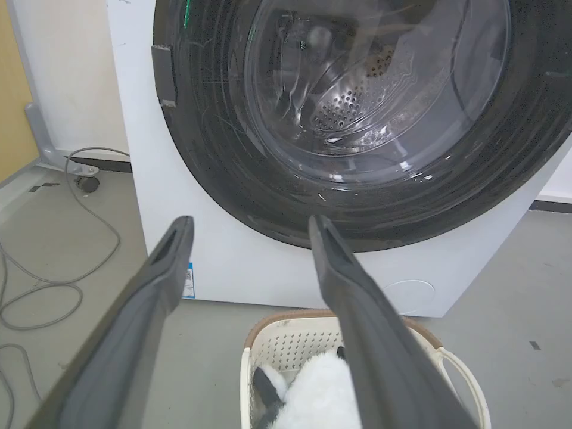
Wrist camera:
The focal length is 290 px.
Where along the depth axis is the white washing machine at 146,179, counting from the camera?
0.414 meters.
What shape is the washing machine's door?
Round
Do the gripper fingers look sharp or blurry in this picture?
The gripper fingers look blurry.
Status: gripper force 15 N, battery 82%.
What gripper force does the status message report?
The reported gripper force is 15 N.
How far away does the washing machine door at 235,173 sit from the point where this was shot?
0.386 meters.
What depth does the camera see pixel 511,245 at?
0.950 meters.
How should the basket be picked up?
Grip it by its handle
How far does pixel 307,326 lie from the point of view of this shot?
0.478 meters.
